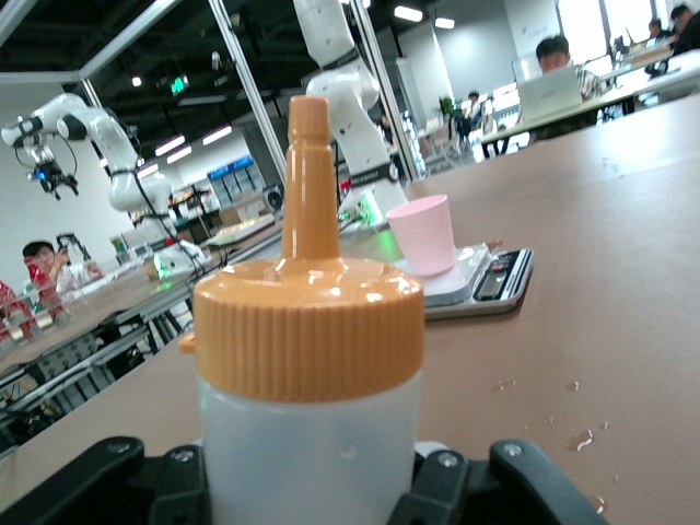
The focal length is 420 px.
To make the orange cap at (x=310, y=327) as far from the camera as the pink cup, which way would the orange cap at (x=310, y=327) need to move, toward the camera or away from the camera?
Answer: away from the camera
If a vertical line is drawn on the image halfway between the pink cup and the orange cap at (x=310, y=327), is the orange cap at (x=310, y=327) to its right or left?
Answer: left
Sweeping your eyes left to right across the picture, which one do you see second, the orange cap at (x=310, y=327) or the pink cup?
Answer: the pink cup
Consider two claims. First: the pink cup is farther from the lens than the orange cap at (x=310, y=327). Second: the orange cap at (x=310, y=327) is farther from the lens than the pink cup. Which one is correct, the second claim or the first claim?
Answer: the first claim
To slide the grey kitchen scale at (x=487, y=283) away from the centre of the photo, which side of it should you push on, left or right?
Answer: left
